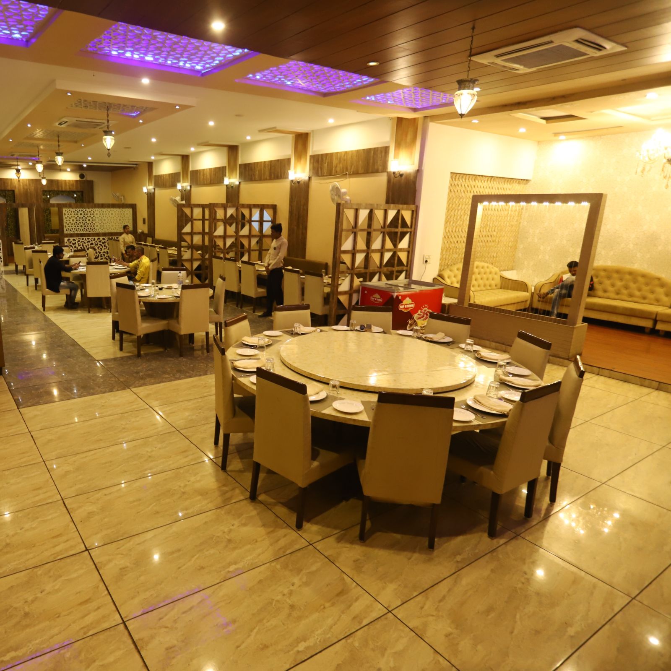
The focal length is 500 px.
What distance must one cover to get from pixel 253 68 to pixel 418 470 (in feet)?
14.4

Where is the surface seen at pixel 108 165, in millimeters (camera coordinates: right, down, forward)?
(-8749, -6568, 19125)

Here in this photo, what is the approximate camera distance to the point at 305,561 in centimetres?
261

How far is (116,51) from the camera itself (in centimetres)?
493

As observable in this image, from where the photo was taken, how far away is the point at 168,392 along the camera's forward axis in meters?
4.85

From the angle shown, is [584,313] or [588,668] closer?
[588,668]

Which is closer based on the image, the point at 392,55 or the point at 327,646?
the point at 327,646

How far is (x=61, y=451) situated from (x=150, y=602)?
1785 millimetres

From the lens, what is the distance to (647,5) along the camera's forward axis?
306 cm

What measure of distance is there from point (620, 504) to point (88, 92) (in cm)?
723

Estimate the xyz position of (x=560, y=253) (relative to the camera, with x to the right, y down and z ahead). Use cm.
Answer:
(425, -154, 938)

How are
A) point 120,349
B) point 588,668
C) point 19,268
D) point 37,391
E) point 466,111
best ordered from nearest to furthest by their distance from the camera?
point 588,668 → point 466,111 → point 37,391 → point 120,349 → point 19,268

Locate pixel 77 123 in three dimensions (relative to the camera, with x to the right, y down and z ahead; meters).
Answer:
(-4.51, -3.70, 8.69)

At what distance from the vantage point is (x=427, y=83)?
16.7 ft

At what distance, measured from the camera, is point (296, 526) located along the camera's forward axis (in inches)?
112

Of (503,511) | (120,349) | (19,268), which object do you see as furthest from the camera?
(19,268)

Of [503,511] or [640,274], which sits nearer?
[503,511]

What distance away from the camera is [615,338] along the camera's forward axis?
7.68 m

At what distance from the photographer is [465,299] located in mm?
7332

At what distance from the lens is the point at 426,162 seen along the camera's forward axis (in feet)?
25.3

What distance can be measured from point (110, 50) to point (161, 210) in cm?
1245

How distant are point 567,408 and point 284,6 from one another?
317 centimetres

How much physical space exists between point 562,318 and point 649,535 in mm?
3915
